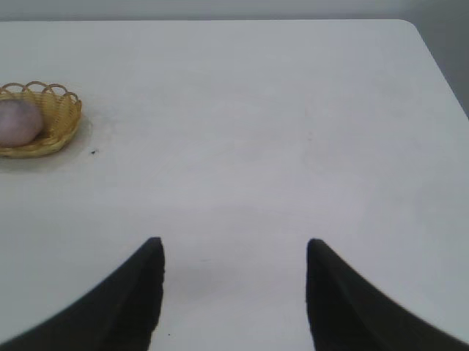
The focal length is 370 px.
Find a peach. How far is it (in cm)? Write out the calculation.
Pixel: (20, 121)
Edge pixels: (21, 100), (21, 145)
Size in pixels = 145 − 100 = 45 px
Physical size ≈ 5.1 cm
Distance from the camera = focal length × physical size / size in pixels = 370 × 5.1 / 45 = 41.9 cm
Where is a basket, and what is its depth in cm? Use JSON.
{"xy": [59, 121], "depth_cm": 44.6}
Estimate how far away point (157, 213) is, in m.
0.381
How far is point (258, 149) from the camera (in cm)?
43.8
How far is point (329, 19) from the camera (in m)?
0.658
